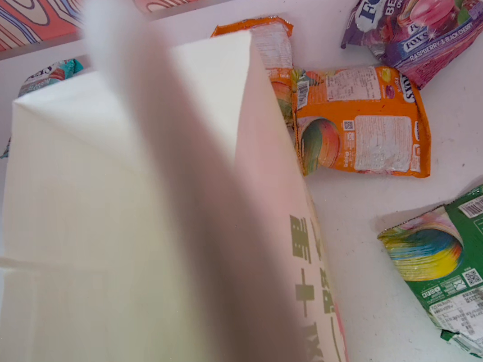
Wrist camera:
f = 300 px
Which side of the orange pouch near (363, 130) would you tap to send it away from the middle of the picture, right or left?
left
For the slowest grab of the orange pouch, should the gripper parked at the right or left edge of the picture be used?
left
